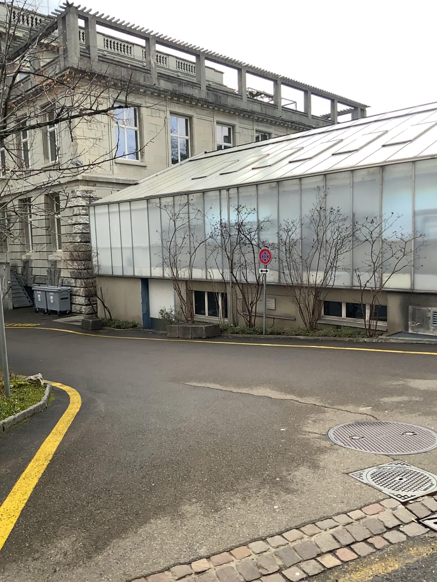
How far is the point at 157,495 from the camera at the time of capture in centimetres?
320

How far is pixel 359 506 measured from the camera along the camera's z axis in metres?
3.00

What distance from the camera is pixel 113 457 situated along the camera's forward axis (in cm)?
393

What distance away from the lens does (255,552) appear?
2.55m

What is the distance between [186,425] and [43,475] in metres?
1.51

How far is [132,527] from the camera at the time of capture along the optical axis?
281 centimetres

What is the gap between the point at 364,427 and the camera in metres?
4.46

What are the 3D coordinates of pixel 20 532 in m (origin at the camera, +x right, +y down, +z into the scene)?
(-1.14, 1.44, 2.81)

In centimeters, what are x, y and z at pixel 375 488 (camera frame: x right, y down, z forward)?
(104, 135, 319)

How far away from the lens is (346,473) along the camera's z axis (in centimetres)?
348

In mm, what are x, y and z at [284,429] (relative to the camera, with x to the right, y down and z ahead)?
(620, 1345, 4484)

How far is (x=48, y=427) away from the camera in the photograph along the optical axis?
474 cm

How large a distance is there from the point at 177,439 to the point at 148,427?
47 cm

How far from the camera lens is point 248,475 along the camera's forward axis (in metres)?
3.50
